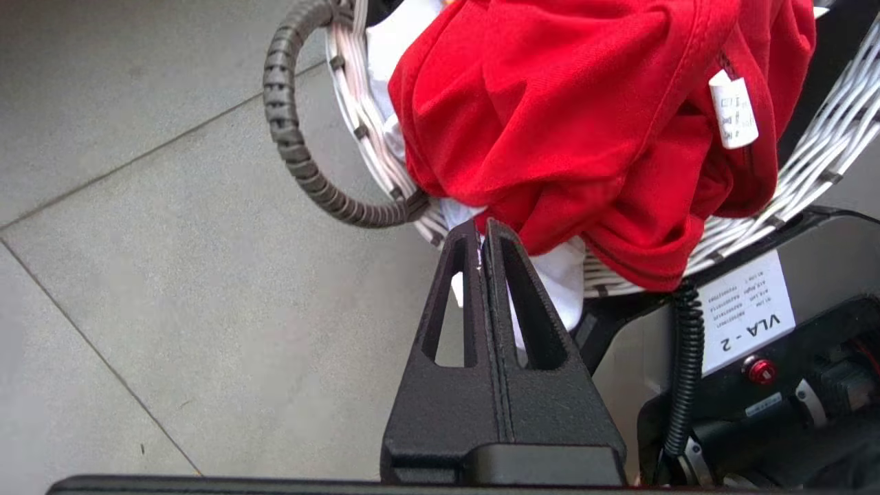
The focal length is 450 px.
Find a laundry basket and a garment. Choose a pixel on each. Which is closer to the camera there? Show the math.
Laundry basket: pixel (841, 131), depth ≈ 29.1 cm
Garment: pixel (554, 108), depth ≈ 16.0 cm
Compare the depths: 16.0 < 29.1
Closer: garment
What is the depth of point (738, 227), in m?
0.304
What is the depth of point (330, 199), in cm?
20.9
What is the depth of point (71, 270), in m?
0.559
